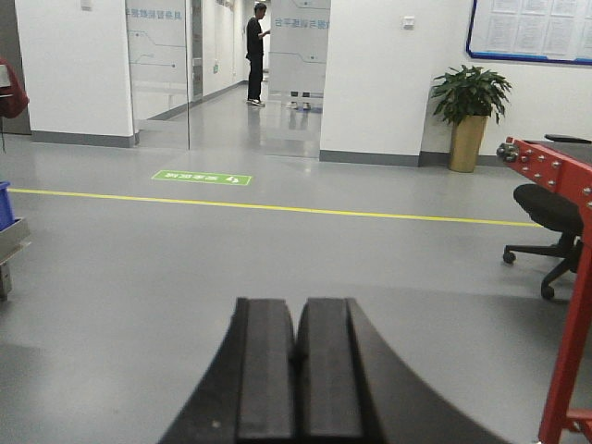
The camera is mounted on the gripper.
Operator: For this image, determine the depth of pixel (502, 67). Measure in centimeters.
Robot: It's about 411.4 centimeters away.
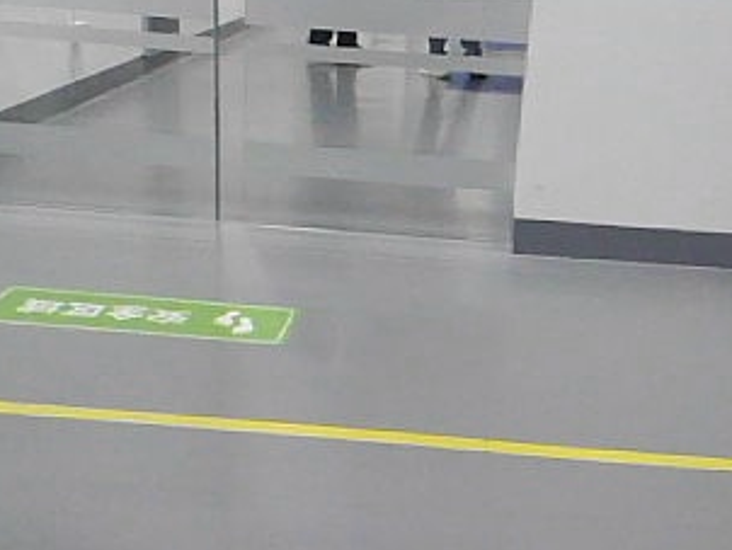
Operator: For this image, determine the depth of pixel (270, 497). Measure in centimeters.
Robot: It's about 204.7 centimeters away.
